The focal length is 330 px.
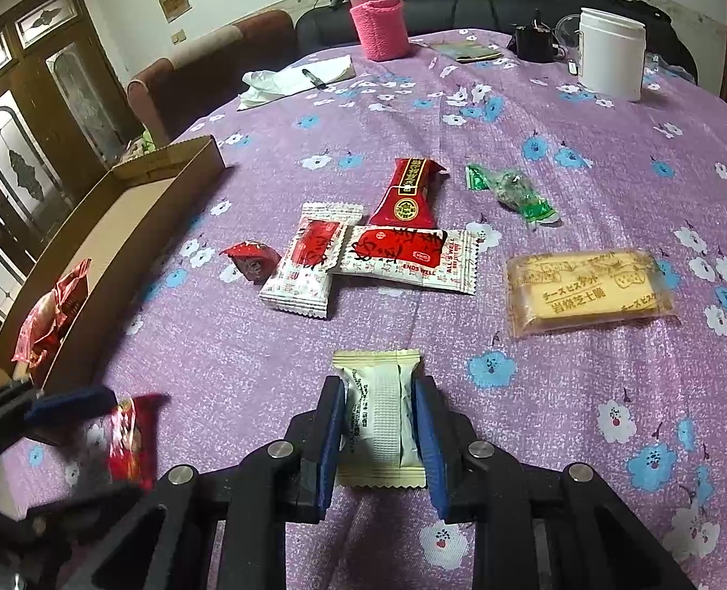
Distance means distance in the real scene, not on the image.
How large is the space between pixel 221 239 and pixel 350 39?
1489mm

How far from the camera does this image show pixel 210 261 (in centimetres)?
21.3

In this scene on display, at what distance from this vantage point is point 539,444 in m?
0.102

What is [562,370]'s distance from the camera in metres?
0.116

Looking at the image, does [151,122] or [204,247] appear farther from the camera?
[151,122]

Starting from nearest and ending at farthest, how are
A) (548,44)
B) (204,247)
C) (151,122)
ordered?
(204,247) → (548,44) → (151,122)

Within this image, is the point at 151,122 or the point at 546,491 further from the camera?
the point at 151,122

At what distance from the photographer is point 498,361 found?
0.127 meters

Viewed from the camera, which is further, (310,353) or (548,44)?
(548,44)

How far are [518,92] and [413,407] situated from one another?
33.2 cm

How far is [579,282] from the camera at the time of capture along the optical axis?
12.7 cm

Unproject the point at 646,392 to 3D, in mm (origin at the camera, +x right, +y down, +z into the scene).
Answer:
(118, 41, 97)

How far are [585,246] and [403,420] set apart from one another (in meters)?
0.130

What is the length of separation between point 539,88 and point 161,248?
0.411 meters

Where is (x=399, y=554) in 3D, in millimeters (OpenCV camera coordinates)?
(12, 91, 90)

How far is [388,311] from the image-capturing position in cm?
15.5

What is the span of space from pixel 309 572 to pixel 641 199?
0.275 metres

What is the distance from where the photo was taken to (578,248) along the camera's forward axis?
0.489 ft

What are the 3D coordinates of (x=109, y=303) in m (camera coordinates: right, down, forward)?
(-0.186, 0.005, 0.192)

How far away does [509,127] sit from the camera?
0.714 ft

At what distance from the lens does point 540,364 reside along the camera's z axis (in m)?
0.121

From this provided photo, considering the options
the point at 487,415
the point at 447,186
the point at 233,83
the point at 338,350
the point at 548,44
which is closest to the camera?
the point at 487,415

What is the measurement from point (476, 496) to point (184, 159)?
0.377 metres
